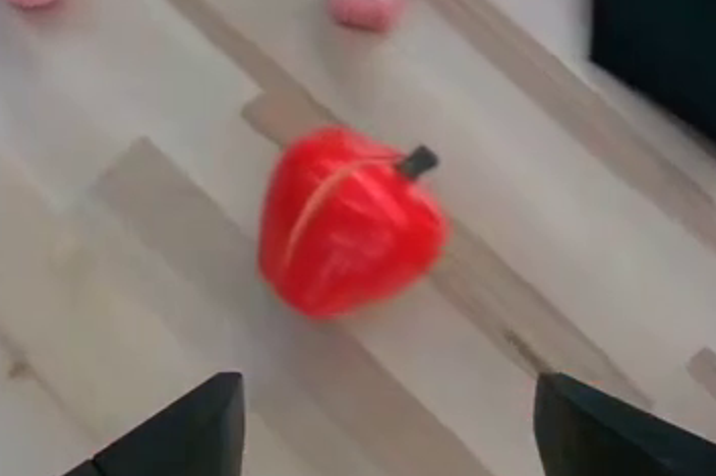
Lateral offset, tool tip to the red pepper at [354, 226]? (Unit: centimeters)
0.8 centimeters to the left
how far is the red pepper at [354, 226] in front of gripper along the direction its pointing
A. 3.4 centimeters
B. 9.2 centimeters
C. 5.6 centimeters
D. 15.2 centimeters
B
